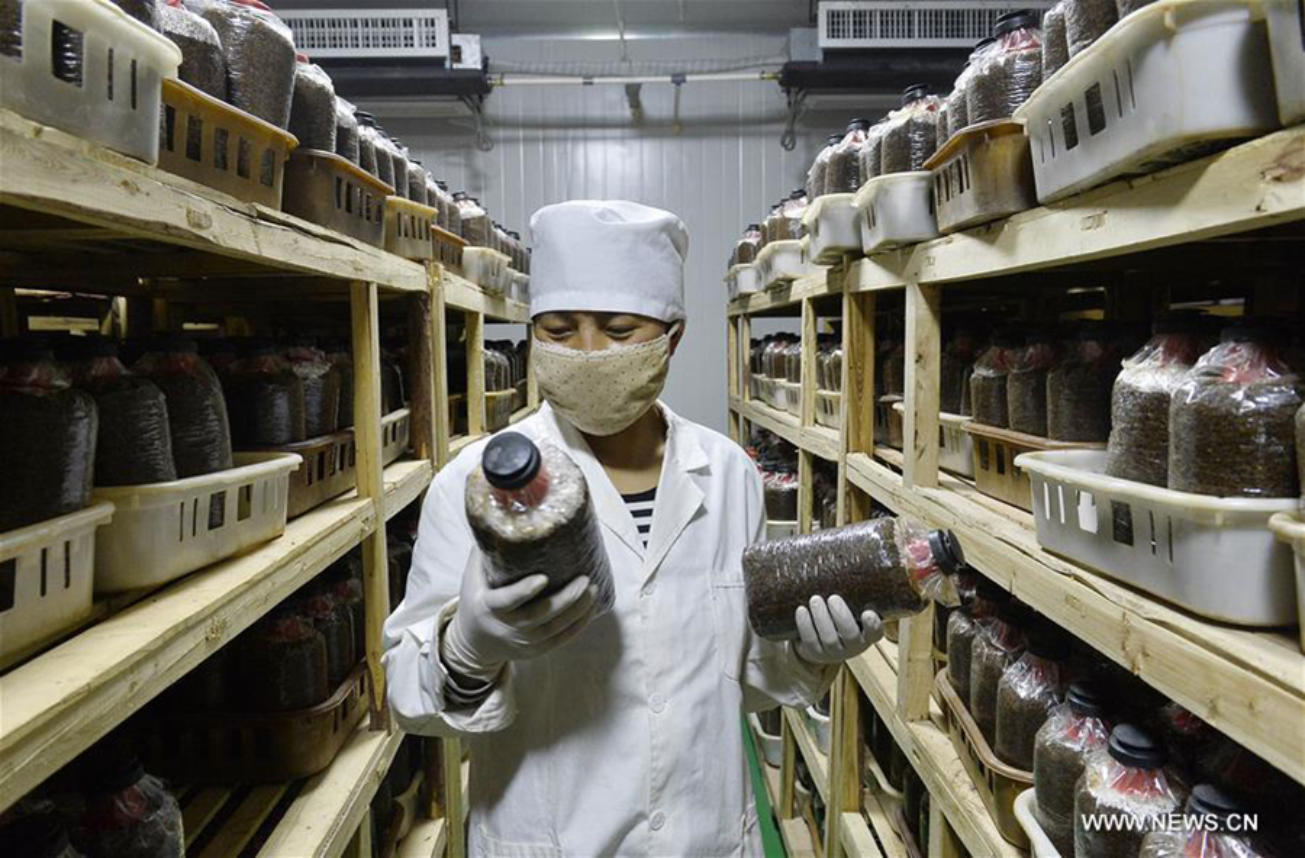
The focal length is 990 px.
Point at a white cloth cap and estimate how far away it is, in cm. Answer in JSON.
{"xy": [608, 260], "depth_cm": 123.0}
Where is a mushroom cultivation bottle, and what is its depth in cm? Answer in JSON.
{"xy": [850, 573], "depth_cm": 110.4}
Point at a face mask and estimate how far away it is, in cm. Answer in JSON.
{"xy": [602, 381], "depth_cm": 122.4}
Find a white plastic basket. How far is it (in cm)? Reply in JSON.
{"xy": [192, 521], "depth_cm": 110.0}
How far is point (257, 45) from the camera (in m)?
1.234
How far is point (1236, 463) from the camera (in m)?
0.901
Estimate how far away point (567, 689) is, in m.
1.203
